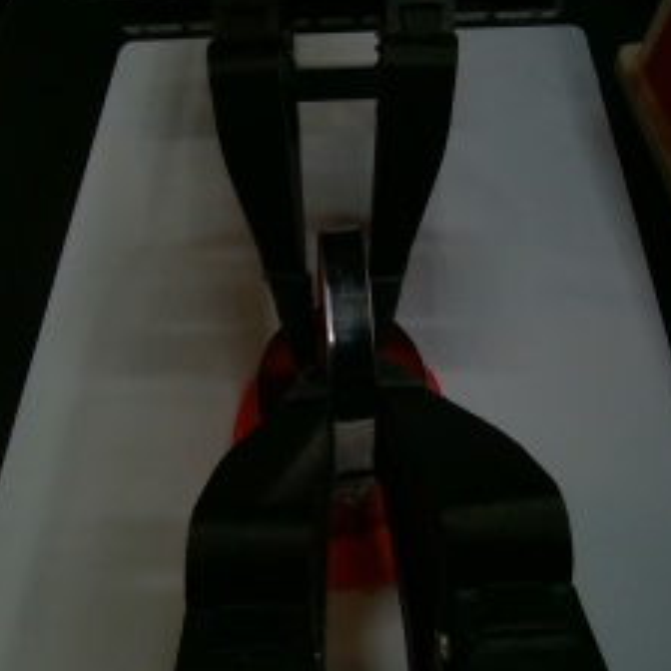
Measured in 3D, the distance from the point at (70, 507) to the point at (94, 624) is 3.7 cm.
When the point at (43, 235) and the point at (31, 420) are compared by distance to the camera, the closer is the point at (31, 420).
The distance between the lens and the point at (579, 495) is 18.0 cm.
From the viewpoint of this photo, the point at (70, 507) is 18.5 cm away.
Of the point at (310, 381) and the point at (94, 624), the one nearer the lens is the point at (310, 381).
